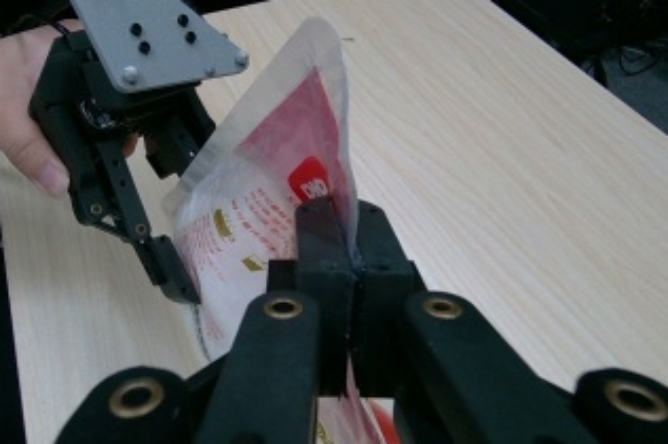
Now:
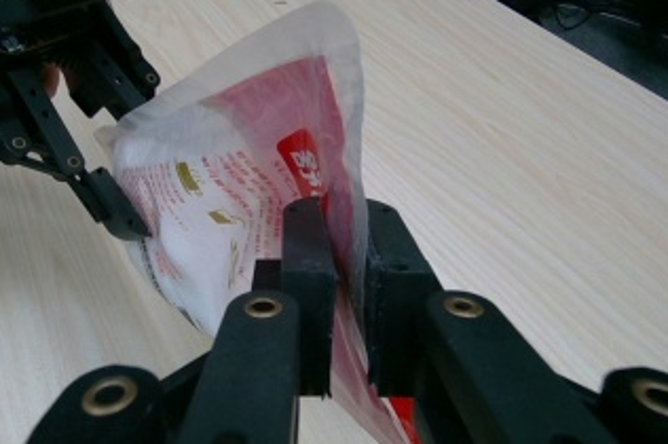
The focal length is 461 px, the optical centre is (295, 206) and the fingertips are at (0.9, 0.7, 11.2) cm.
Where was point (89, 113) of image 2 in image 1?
[161, 175]
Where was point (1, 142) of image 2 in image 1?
[81, 207]
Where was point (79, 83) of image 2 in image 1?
[156, 149]
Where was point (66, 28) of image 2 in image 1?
[153, 108]
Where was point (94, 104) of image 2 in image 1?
[166, 170]
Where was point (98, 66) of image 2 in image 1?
[175, 139]
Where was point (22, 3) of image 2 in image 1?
[121, 96]
